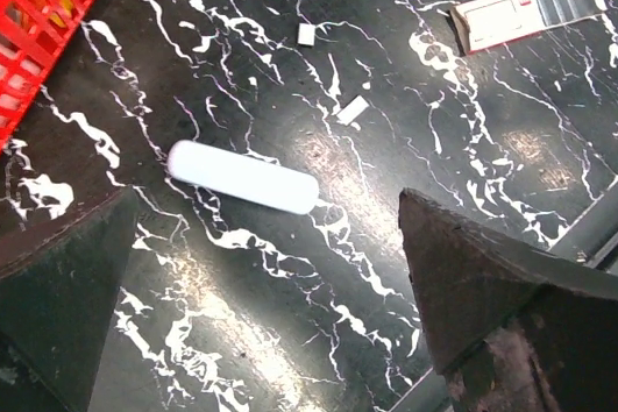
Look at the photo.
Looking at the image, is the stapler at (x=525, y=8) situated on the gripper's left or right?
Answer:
Right, judging by the image.
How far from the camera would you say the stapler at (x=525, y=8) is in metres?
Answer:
It's about 0.368 metres away.
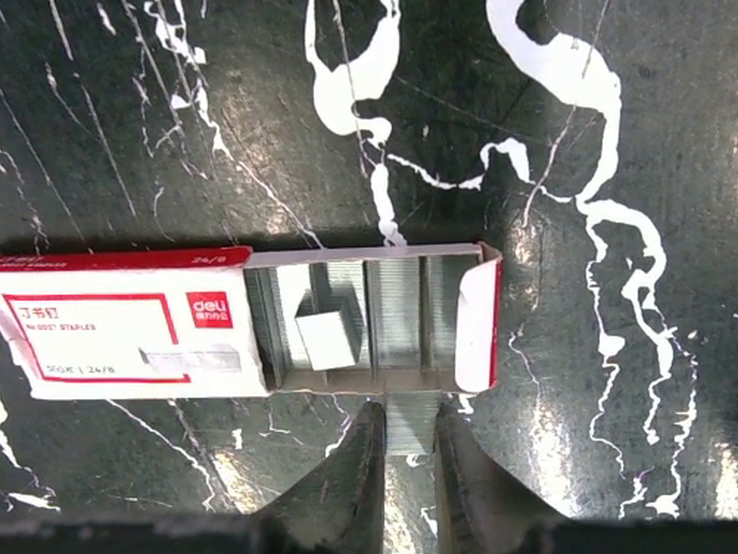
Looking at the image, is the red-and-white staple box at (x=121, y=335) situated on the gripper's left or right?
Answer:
Left, judging by the image.
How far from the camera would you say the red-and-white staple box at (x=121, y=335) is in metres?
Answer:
It's about 0.145 metres away.
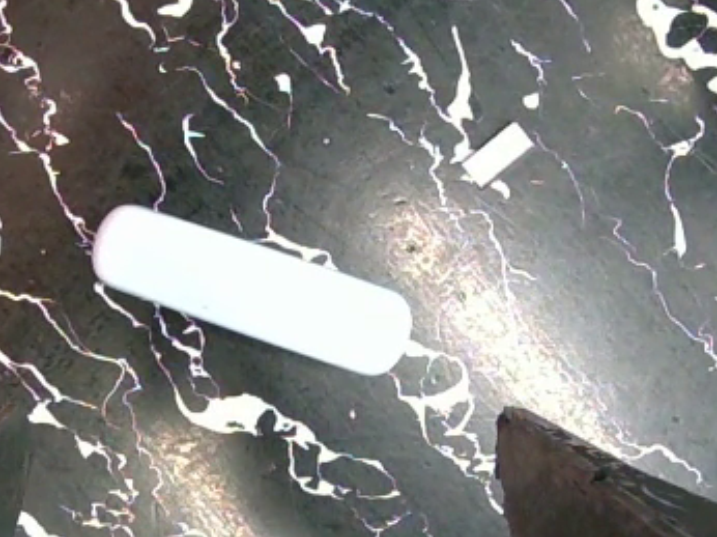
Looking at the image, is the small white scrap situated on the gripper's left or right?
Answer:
Right, judging by the image.
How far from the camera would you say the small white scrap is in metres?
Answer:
It's about 0.295 metres away.
